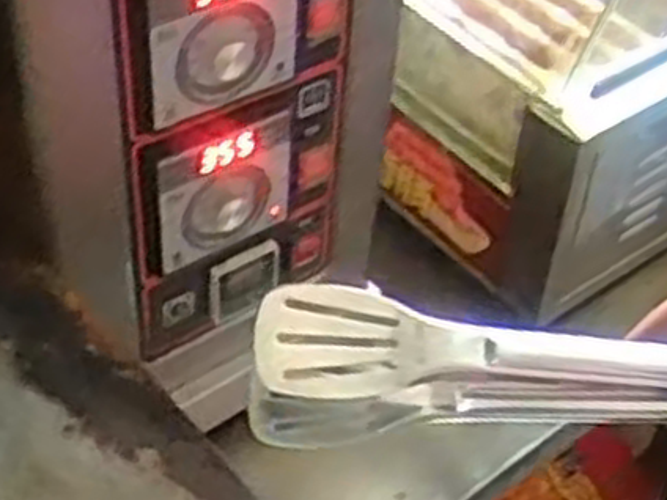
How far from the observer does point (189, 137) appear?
657 mm

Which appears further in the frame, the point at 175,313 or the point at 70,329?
the point at 175,313

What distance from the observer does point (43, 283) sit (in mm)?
639

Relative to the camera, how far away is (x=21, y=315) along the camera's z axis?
0.622 meters

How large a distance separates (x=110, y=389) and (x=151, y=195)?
0.129 metres

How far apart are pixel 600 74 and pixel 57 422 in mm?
484

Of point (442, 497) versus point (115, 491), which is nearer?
point (115, 491)

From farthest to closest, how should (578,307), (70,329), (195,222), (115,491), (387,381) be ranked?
(578,307), (195,222), (70,329), (115,491), (387,381)

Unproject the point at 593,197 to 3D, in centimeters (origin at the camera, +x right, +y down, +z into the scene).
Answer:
(20.1, -4.1, 89.6)

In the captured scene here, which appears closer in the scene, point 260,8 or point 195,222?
point 260,8

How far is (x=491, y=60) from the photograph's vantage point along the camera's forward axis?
86.9cm

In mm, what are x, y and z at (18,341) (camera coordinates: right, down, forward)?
(-160, 47, 611)

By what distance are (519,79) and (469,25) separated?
0.359 feet

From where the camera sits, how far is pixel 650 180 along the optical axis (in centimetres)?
93.8

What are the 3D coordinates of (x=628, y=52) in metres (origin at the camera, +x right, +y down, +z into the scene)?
(0.226, -0.151, 0.885)

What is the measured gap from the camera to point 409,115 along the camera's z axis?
3.215 feet

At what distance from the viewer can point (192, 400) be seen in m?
0.836

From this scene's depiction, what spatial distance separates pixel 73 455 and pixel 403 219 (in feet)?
1.789

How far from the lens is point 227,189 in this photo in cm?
70.3

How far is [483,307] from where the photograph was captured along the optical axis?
1.103m

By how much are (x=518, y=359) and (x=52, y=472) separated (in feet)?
0.767

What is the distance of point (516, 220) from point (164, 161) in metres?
0.369

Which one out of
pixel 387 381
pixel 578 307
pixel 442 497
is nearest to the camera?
pixel 387 381
